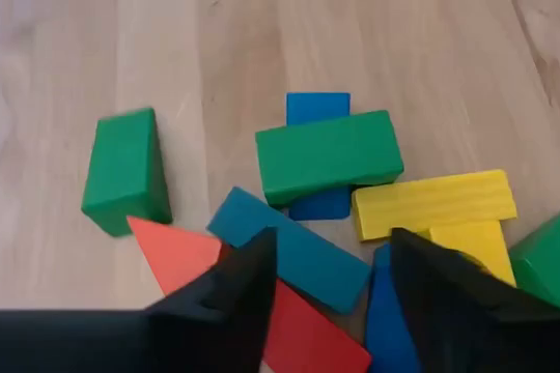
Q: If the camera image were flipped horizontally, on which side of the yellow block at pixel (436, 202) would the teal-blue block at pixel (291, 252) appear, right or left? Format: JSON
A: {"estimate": "right"}
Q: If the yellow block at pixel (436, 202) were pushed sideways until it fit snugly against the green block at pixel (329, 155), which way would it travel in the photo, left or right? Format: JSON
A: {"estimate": "left"}
